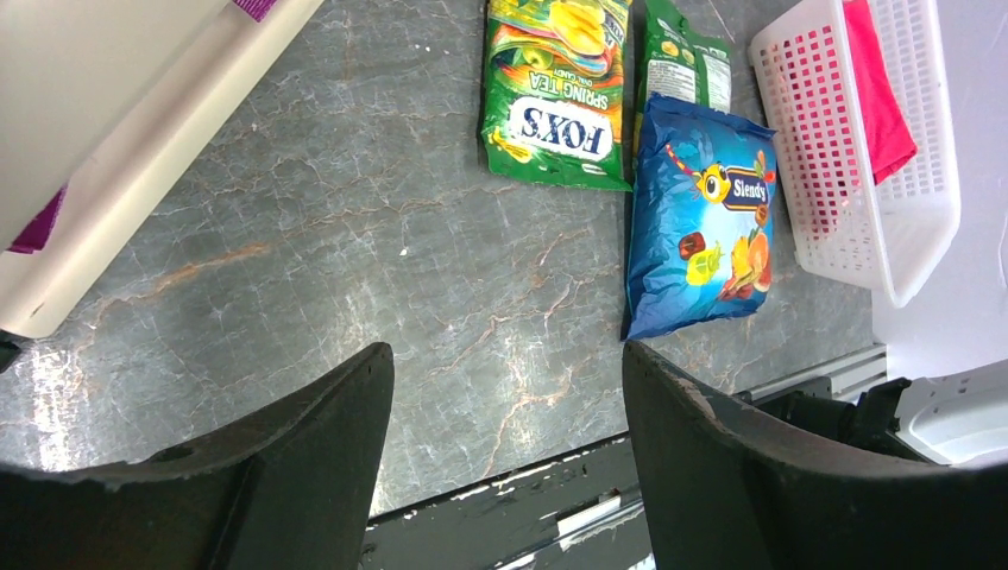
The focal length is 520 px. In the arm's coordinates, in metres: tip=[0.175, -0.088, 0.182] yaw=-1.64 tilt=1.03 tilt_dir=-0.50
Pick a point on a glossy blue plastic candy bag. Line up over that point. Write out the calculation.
Glossy blue plastic candy bag: pixel (701, 232)
Going straight down, the gripper lands at: (332, 321)
Offset right in the picture ≈ 0.287 m
Offset up in the picture ≈ 0.065 m
Picture right, in the arm's axes = (cos(yaw), sin(yaw)) = (cos(-1.64), sin(-1.64)) = (-0.069, -0.998)
Picture up, in the arm's axes = (-sin(yaw), cos(yaw)) = (0.998, -0.069)
Move = offset right × picture right + offset up × picture up = 0.287 × (-0.069, -0.998) + 0.065 × (0.998, -0.069) = (0.045, -0.291) m
Target = tip + move = (0.175, -0.088) + (0.045, -0.291) = (0.220, -0.379) m
Distance to move = √(0.045² + (-0.291)²) = 0.294 m
Lined up before the move (within 0.02 m)? 0.294 ≥ 0.02, so no
